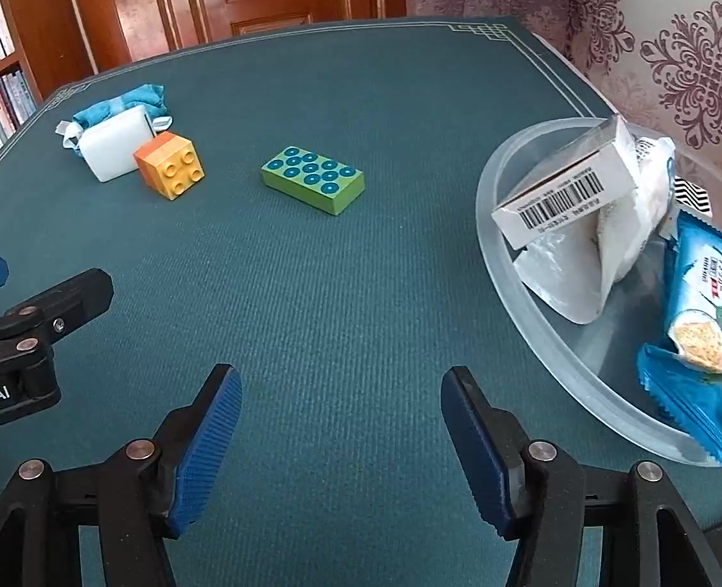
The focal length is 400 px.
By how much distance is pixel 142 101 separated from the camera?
290mm

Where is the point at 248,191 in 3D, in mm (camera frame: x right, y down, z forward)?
(-73, -66, 245)

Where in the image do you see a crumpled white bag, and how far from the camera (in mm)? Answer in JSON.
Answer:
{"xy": [614, 243], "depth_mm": 146}

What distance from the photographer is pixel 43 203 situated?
0.881 feet

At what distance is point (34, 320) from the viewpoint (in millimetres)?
94

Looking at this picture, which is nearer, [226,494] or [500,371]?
[226,494]

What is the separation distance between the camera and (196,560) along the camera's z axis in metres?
0.12

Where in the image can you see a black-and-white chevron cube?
[690, 194]

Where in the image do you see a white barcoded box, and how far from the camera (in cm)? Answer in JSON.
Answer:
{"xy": [562, 191], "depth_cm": 13.3}

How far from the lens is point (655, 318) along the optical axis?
0.16 metres

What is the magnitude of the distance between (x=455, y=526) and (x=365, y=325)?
0.10 meters

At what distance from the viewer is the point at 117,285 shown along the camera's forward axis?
0.20 metres

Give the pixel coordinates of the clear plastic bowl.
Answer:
(543, 346)

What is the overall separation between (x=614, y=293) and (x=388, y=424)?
0.437 ft

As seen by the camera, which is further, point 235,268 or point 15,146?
point 15,146

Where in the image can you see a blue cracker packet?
[704,327]

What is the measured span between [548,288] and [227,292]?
159 millimetres

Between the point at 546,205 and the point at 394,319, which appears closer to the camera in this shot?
the point at 546,205

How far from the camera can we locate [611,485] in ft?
0.22

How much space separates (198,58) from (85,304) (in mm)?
454

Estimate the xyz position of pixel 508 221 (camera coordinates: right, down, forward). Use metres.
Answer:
(0.061, -0.029, 0.153)

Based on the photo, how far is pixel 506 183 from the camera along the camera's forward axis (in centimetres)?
18.9
